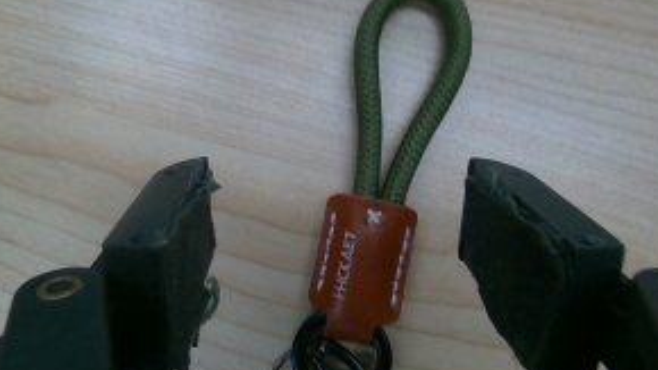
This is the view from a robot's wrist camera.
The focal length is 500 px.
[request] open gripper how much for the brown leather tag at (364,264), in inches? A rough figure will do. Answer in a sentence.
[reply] I'd say 1 in.
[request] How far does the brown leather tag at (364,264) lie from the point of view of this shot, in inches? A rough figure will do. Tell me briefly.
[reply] Close to 5 in.
